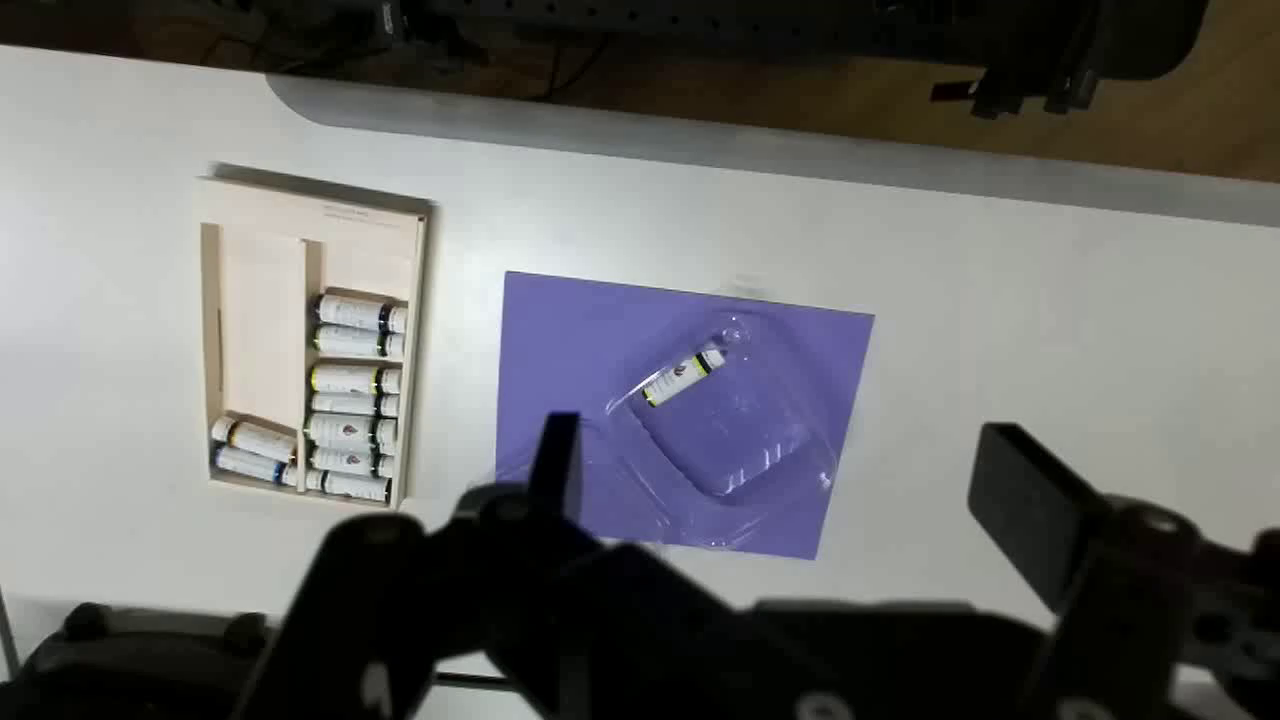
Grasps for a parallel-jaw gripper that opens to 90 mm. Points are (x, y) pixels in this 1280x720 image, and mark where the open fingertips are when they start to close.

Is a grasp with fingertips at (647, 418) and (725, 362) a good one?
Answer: No

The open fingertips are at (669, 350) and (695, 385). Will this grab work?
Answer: Yes

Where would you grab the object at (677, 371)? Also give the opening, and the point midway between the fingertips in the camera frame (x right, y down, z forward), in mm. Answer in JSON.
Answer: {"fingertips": [[659, 344], [700, 394]], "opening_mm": 62, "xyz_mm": [33, 5, 665]}

